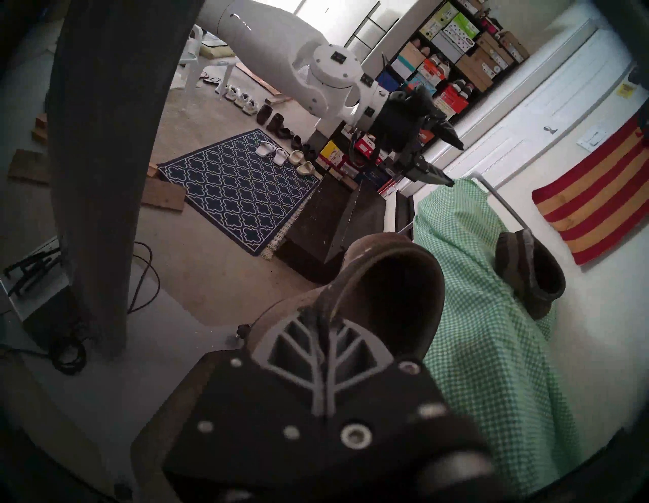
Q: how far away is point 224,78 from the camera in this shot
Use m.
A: 1.94
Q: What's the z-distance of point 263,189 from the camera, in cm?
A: 174
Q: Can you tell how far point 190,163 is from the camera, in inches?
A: 57
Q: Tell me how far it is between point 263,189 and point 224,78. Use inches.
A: 45
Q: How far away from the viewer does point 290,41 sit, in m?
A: 0.32
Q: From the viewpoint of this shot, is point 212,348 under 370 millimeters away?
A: nope
